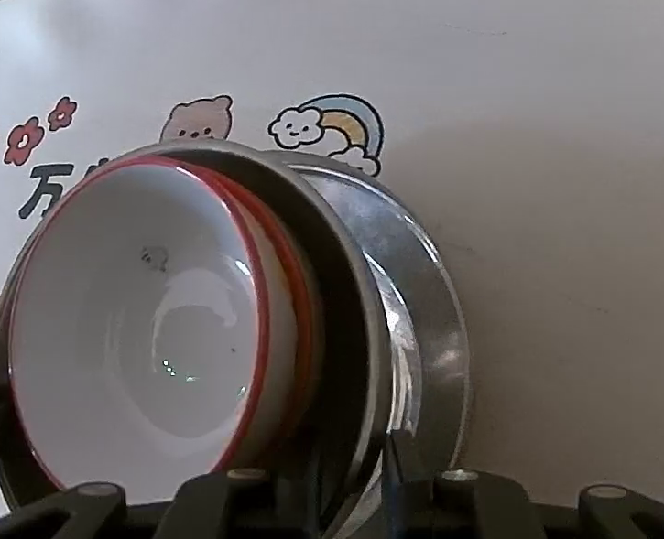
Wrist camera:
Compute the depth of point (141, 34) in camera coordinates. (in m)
~0.352m
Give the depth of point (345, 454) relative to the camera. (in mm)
~133mm
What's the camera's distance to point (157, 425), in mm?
~168mm
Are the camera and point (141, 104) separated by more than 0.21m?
yes
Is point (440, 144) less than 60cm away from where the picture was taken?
yes
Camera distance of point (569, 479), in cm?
~20.2cm
